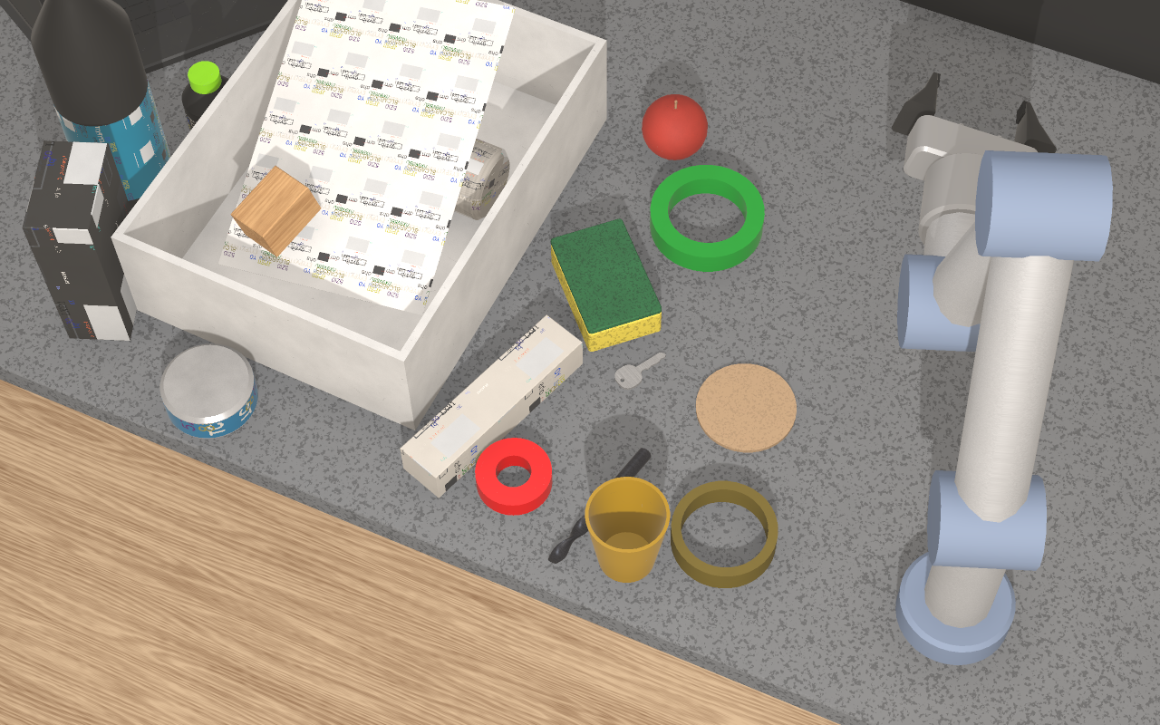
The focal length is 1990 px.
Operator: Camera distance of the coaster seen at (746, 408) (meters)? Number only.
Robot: 1.82
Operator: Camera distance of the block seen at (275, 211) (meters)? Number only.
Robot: 1.79
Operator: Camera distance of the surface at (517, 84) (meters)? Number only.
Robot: 2.01
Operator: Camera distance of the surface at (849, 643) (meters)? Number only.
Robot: 1.70
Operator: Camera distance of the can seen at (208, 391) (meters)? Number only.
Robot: 1.80
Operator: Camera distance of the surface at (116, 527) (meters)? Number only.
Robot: 2.63
